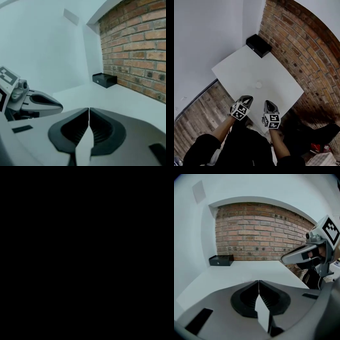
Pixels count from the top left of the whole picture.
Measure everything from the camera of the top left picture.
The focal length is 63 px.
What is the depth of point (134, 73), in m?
0.414
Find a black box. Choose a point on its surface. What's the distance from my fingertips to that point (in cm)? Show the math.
Where the fingertips would meet: pixel (87, 108), depth ≈ 10.7 cm
Black box: pixel (105, 80), depth ≈ 54.5 cm
Forward = object depth − fingertip depth = 54.5 − 10.7 = 43.8 cm
Right of the fingertips ≈ 13.1 cm
Down from the fingertips ≈ -3.7 cm
Straight-line distance = √(forward² + right² + down²) = √(43.8² + 13.1² + (-3.7)²) = 45.9 cm
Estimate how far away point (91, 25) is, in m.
0.596
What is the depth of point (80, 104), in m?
0.390
